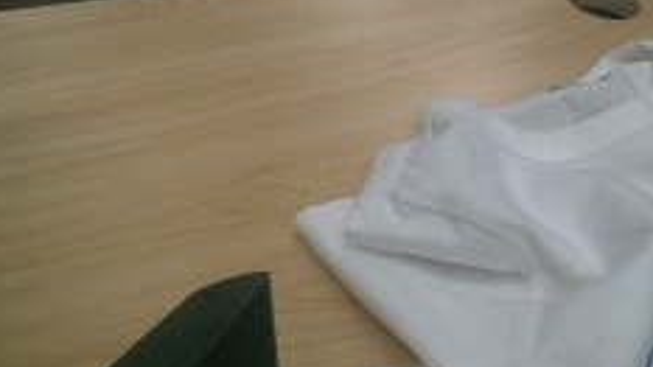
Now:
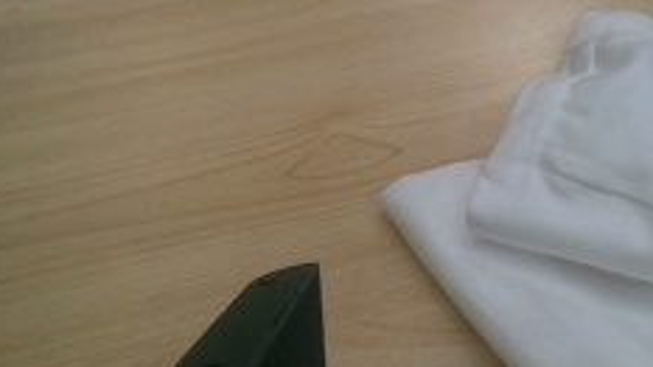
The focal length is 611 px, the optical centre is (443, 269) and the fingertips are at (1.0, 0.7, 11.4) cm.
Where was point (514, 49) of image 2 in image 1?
[386, 123]
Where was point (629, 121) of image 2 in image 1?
[442, 168]
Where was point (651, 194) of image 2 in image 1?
[455, 211]
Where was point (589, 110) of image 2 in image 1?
[419, 162]
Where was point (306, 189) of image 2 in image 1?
[244, 219]
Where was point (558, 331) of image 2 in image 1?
[408, 297]
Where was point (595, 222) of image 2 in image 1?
[422, 230]
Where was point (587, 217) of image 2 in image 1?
[417, 227]
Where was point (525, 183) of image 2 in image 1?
[380, 209]
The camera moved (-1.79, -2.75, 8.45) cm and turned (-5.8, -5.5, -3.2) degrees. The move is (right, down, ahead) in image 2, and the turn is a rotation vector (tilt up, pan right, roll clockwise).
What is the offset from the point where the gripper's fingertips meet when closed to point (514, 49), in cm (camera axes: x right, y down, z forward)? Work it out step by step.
In image 1: (386, 123)
Lens distortion: small
Corrected for the turn = (386, 123) rotated by (5.8, 5.5, 3.2) degrees = (454, 55)
Parallax in x = 454 - 514 = -60 px
Pixels from centre = 454 - 443 = 11 px
Depth = (focal length * move right - pixels from centre * move ahead) / parallax = (611 * (-1.79) - 11 * 8.45) / (-60) = (-1093.69 - 92.95) / (-60) = -1186.64 / (-60) = 19.8 cm
Right of the camera = (x - centre x) * depth / focal length = (514 - 443) * 19.8 / 611 = 2.3 cm
Down from the camera = (y - centre y) * depth / focal length = (49 - 269) * 19.8 / 611 = -7.1 cm
From the fingertips = (right, down, depth) - fingertips = (2.3, -7.1, 19.8) - (1.0, 0.7, 11.4) = (1.3, -7.8, 8.4) cm
Between the fingers? no
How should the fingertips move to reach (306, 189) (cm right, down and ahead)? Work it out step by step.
In image 1: (244, 219)
Lens distortion: small
Corrected for the turn = (244, 219) rotated by (5.8, 5.5, 3.2) degrees = (310, 149)
Parallax in y = 149 - 189 = -40 px
Pixels from centre = 149 - 269 = -120 px
Depth = (focal length * move down - pixels from centre * move ahead) / parallax = (611 * (-2.75) - (-120) * 8.45) / (-40) = (-1680.25 - (-1014)) / (-40) = -666.25 / (-40) = 16.7 cm
Right of the camera = (x - centre x) * depth / focal length = (306 - 443) * 16.7 / 611 = -3.7 cm
Down from the camera = (y - centre y) * depth / focal length = (189 - 269) * 16.7 / 611 = -2.2 cm
From the fingertips = (right, down, depth) - fingertips = (-3.7, -2.2, 16.7) - (1.0, 0.7, 11.4) = (-4.7, -2.9, 5.3) cm
Between the fingers? no
